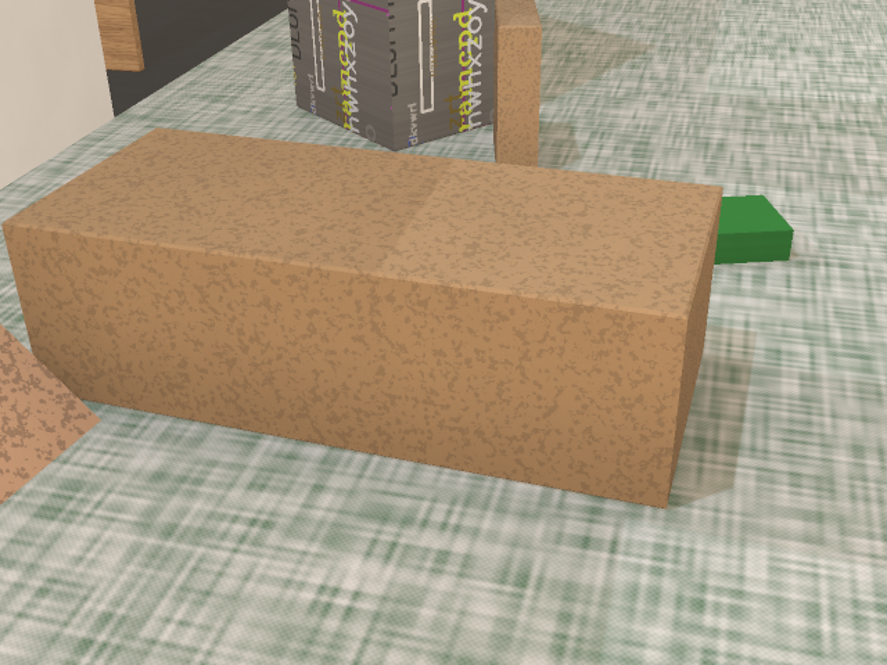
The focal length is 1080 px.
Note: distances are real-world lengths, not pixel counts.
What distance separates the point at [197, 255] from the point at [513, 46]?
8.2in

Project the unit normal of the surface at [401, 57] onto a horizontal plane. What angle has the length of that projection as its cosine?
0°

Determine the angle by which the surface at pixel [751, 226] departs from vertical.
88°

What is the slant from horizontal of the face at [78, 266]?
90°

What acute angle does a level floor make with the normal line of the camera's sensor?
30°

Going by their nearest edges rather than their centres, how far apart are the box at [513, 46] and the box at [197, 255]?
4.8in

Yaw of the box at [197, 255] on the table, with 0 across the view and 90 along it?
18°

